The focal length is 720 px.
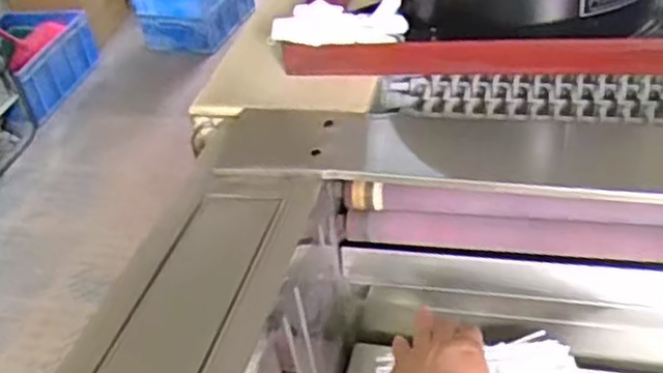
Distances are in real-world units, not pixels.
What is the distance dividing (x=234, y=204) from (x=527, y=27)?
1.304 feet

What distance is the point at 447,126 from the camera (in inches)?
33.16

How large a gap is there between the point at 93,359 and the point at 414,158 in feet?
1.472

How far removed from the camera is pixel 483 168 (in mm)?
844

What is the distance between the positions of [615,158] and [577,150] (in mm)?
41

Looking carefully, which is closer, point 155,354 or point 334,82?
point 155,354

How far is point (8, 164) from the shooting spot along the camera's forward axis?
259.0 cm

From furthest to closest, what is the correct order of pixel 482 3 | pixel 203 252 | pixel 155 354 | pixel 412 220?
pixel 482 3, pixel 412 220, pixel 203 252, pixel 155 354

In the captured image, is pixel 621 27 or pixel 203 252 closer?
pixel 203 252

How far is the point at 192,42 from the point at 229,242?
236.5cm

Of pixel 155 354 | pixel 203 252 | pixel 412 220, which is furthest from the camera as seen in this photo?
pixel 412 220

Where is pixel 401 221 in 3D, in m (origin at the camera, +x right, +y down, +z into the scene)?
(0.069, 0.034, 0.716)

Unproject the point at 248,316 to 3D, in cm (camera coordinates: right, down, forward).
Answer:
(-6.3, 9.8, 54.3)

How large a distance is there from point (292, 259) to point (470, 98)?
0.366 m

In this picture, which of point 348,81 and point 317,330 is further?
point 348,81

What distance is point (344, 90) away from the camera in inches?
30.84

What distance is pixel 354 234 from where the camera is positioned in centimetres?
72.8

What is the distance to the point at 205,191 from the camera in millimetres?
683

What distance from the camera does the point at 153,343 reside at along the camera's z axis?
0.545m

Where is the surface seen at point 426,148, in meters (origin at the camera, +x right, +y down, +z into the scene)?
(0.110, -0.044, 0.845)

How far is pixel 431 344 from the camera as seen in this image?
0.581 metres

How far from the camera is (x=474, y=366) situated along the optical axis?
0.553 meters

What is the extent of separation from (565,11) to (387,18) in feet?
0.642
